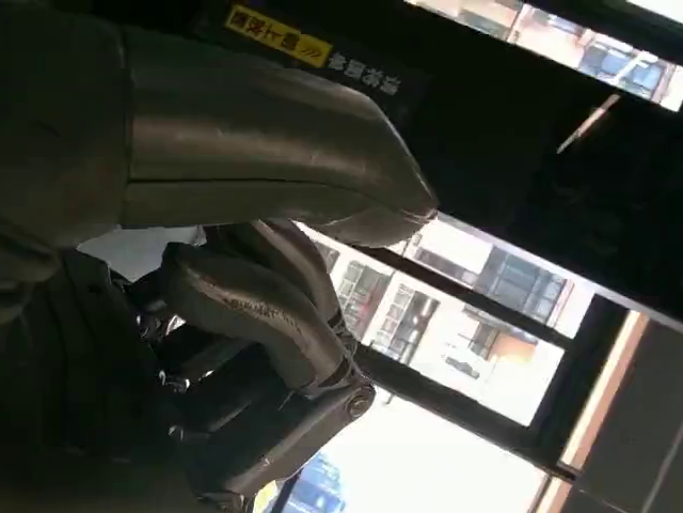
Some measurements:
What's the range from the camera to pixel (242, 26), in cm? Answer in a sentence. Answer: Pixel (242, 26) is at a depth of 39.1 cm.
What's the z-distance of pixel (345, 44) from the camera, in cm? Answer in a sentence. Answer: Pixel (345, 44) is at a depth of 38.1 cm.
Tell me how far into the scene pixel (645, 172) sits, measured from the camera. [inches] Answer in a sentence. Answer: Relative to the camera, pixel (645, 172) sits at a depth of 13.4 in.
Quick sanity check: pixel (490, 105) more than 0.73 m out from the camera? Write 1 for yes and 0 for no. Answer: 0
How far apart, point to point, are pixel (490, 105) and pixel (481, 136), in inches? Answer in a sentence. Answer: The distance separating pixel (490, 105) and pixel (481, 136) is roughly 1.0 in.
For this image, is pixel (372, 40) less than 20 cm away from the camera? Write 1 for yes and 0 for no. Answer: 0
